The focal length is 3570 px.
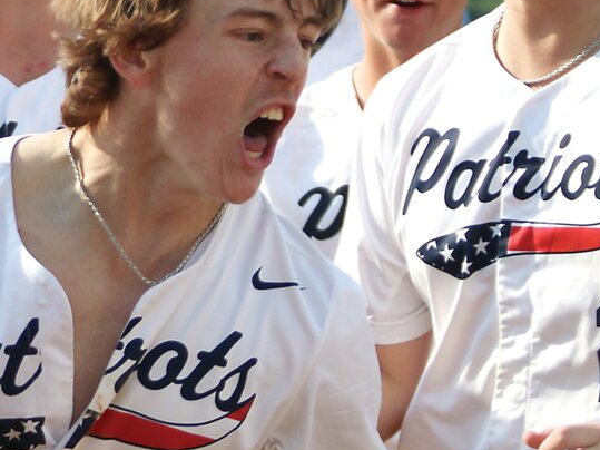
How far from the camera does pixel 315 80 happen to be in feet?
33.4

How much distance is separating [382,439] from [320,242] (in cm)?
173

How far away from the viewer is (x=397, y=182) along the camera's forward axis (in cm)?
744

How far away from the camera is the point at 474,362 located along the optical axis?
705 centimetres

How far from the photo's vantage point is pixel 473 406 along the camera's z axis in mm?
7078

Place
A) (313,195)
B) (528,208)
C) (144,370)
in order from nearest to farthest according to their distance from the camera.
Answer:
(144,370), (528,208), (313,195)

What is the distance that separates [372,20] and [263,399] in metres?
3.86

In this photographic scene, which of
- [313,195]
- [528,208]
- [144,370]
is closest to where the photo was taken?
[144,370]

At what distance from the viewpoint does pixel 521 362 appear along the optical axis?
6860 millimetres

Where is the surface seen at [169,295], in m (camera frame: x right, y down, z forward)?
(-0.21, 0.12, 5.85)

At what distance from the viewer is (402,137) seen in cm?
746

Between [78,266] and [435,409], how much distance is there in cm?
143

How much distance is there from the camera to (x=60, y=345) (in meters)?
5.80

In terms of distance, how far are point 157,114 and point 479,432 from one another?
1413 millimetres

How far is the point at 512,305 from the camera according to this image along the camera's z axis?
6844 millimetres

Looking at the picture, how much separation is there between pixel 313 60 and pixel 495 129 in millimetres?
3474

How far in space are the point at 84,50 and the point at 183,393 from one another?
650 millimetres

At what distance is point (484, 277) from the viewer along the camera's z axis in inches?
274

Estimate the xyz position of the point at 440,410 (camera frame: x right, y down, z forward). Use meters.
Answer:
(0.28, 0.37, 7.19)

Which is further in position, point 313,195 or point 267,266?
point 313,195

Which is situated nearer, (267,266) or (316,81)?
(267,266)

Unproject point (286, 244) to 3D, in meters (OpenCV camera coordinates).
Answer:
(-0.02, 0.03, 6.15)
